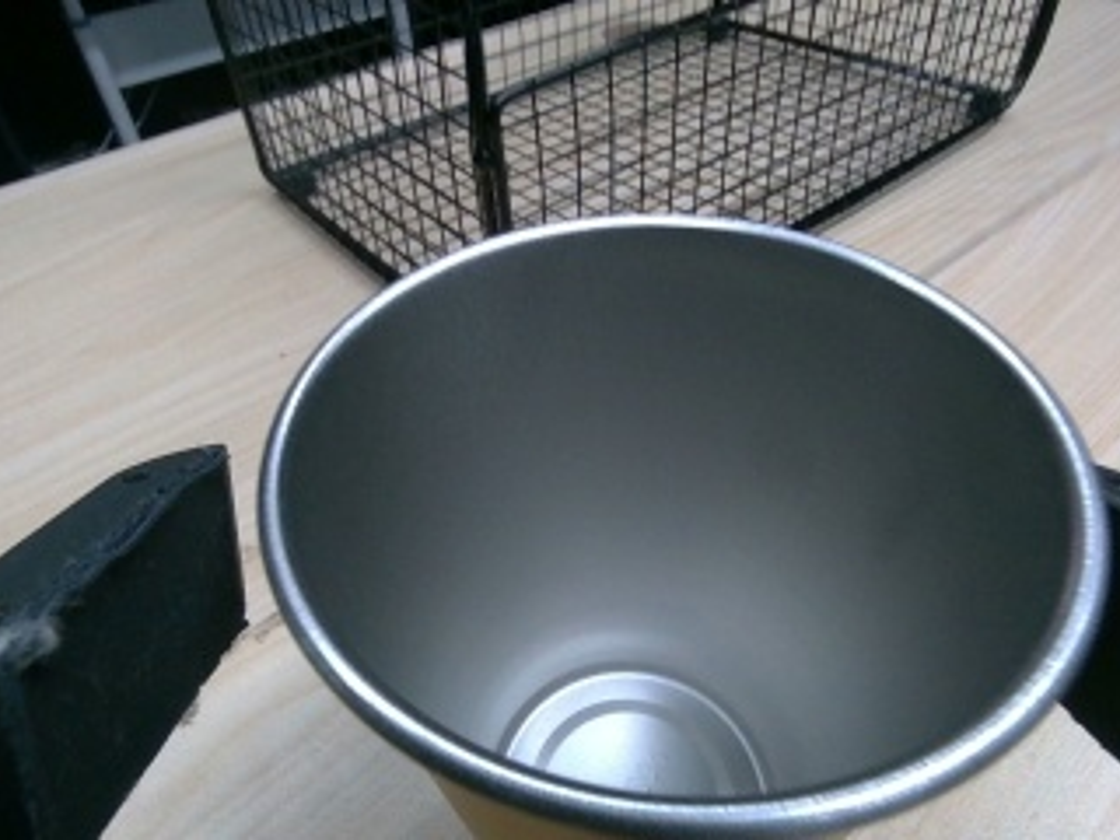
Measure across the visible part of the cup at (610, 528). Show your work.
Actual size ≈ 7.8 cm
Opposite edges: (264, 528), (1107, 528)
Size in pixels = 1107 - 264 = 843 px
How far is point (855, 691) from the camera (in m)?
0.102
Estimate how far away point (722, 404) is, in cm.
11.5
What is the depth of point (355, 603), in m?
0.089
